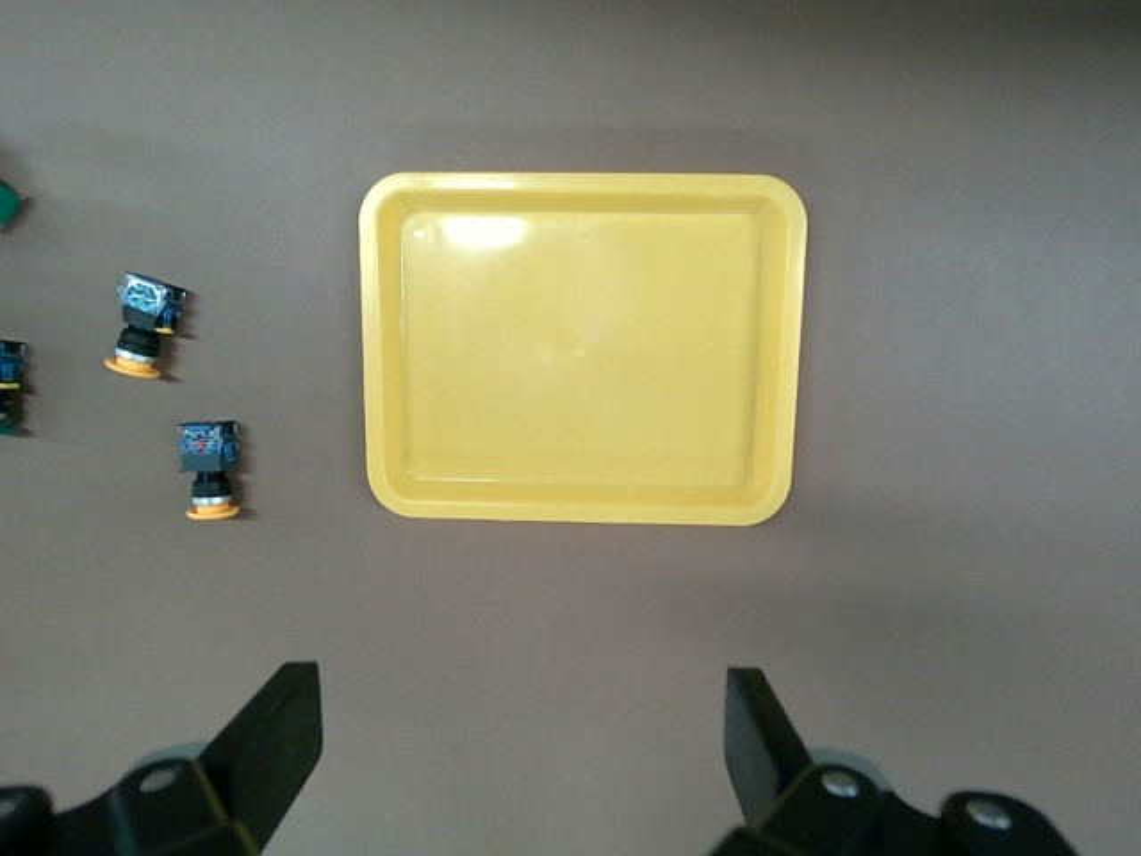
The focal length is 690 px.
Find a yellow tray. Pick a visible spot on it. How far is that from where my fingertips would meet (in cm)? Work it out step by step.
Where the fingertips would meet: pixel (529, 682), depth ≈ 16.4 cm
Yellow tray: pixel (583, 337), depth ≈ 55.1 cm
Forward = object depth - fingertip depth = 55.1 - 16.4 = 38.7 cm
Right of the fingertips ≈ 1.8 cm
Down from the fingertips ≈ -13.4 cm
Straight-line distance = √(forward² + right² + down²) = √(38.7² + 1.8² + (-13.4)²) = 41.0 cm
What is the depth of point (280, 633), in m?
0.604
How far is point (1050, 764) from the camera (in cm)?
58.6
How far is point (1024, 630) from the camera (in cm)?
57.0
